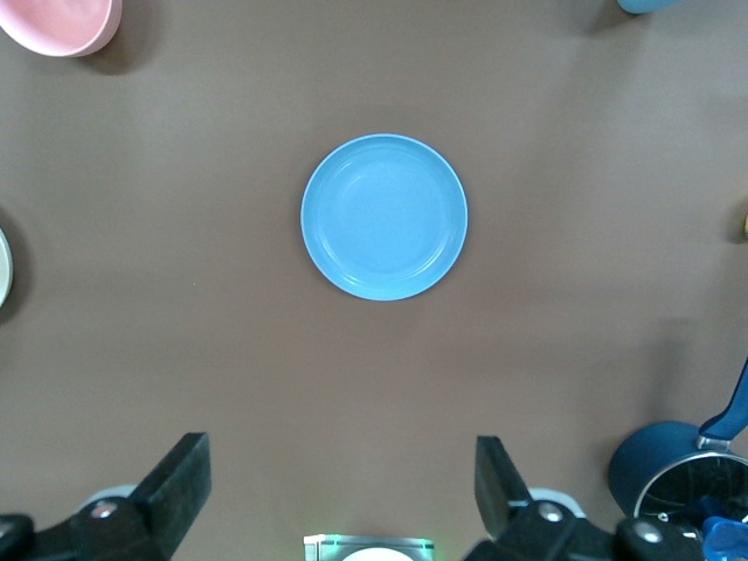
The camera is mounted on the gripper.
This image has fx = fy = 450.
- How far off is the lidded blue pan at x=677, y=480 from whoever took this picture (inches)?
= 21.9
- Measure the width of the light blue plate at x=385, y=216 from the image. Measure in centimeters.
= 20.3
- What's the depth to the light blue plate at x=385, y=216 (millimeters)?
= 560
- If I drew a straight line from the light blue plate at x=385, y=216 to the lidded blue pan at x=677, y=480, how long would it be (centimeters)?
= 48.8
